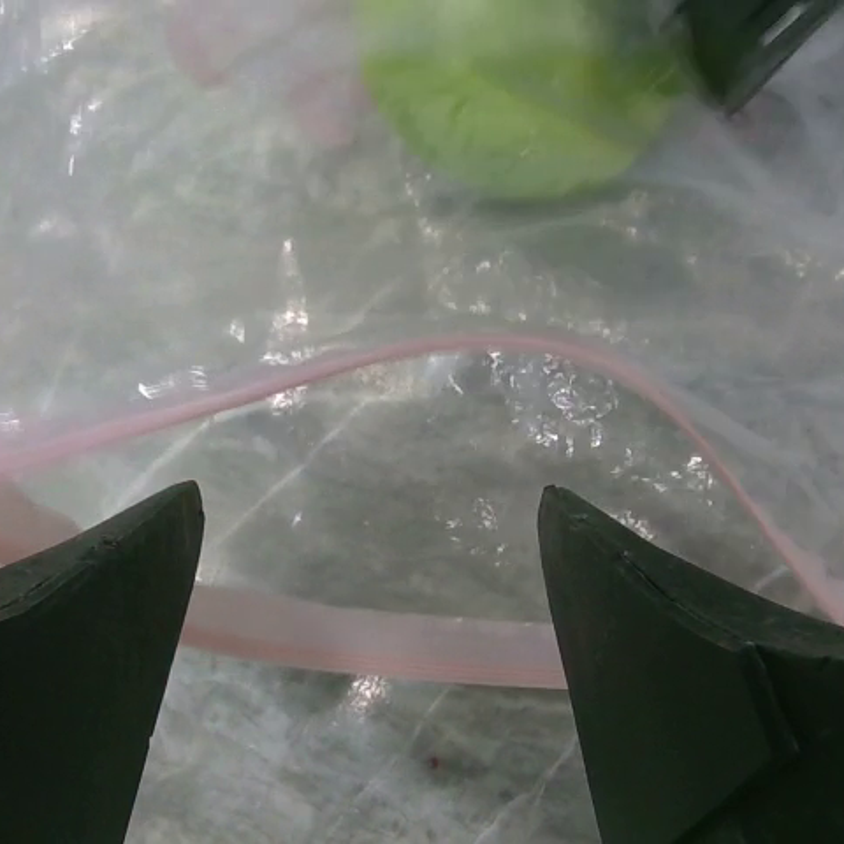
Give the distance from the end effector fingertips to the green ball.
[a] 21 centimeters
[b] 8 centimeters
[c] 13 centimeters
[c] 13 centimeters
